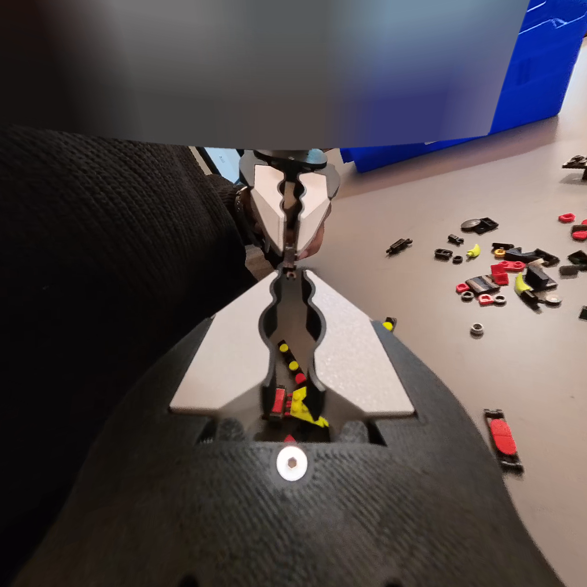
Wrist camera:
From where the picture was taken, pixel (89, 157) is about 14.1 cm away.
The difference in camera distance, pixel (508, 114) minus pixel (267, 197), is 14.7 cm.
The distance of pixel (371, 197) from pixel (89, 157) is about 34.4 cm.
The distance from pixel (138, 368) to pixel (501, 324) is 24.9 cm.
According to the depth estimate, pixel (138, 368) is 16.5 cm from the camera.
